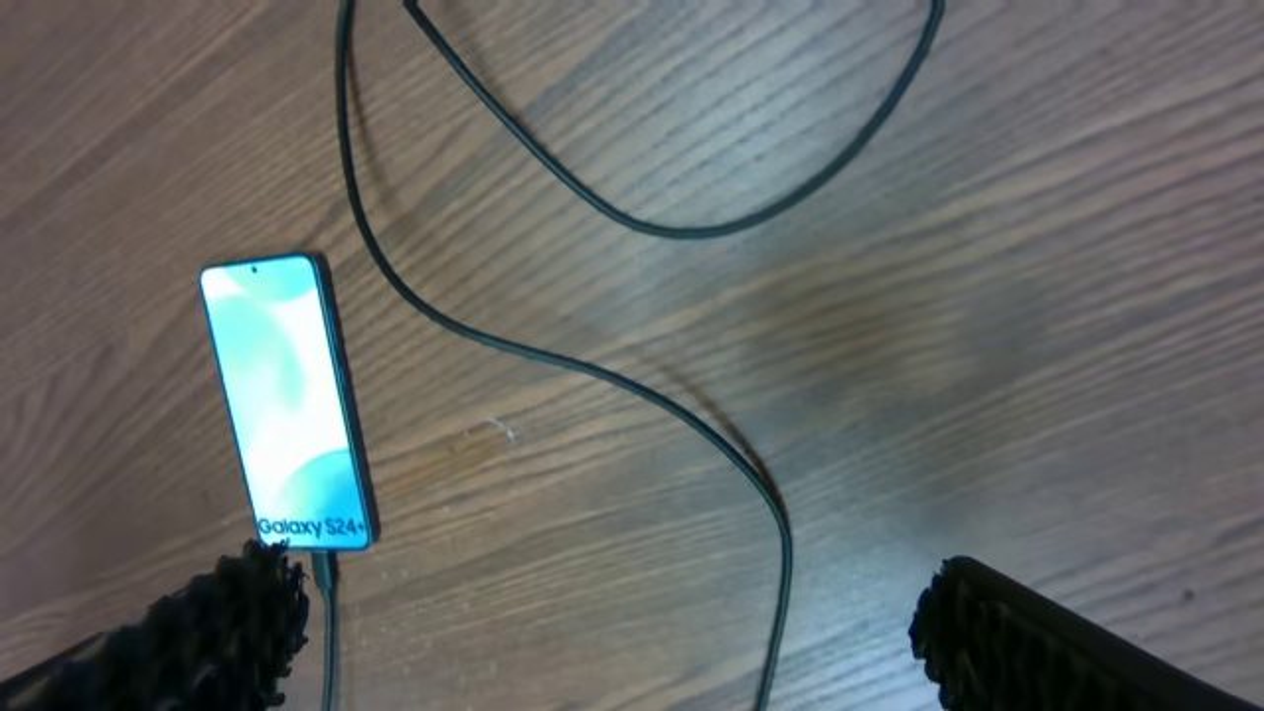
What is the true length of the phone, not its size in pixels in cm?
15.6 cm

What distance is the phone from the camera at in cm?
32.3 cm

